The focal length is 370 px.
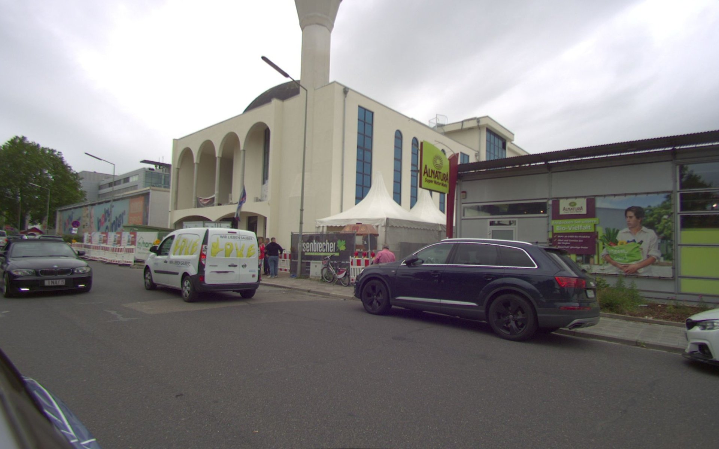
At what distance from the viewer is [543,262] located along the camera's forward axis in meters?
6.22

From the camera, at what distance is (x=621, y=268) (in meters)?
12.9

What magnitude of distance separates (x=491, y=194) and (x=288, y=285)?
9363mm

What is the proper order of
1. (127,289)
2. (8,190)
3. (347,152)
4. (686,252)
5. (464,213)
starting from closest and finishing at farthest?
(127,289)
(686,252)
(464,213)
(347,152)
(8,190)

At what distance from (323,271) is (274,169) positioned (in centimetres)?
1425

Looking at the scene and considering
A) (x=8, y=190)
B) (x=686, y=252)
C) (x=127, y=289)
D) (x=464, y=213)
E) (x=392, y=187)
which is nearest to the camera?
(x=127, y=289)

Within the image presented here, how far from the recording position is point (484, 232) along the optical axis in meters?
16.3

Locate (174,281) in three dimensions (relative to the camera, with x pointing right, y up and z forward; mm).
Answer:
(-4477, -1419, 9320)

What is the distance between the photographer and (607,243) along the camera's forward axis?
13.2 meters

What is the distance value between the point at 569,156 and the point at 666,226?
364 cm

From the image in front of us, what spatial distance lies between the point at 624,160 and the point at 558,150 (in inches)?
90.0

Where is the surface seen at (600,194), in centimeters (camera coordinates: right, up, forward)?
(891, 103, 1348)

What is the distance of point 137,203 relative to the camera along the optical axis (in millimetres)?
46013

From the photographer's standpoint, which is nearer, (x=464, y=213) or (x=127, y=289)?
(x=127, y=289)

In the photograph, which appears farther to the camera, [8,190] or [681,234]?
[8,190]

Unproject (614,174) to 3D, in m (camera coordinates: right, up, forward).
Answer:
(9.24, 1.67, 13.24)

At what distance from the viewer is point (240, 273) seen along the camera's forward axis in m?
8.65

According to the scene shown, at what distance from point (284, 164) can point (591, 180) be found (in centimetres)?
1949

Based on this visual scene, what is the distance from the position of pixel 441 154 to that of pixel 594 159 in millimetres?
5371

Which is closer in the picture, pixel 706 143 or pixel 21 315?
pixel 21 315

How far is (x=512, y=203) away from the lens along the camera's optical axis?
1552 cm

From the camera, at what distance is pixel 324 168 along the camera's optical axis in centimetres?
2433

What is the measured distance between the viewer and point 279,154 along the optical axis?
2752 centimetres
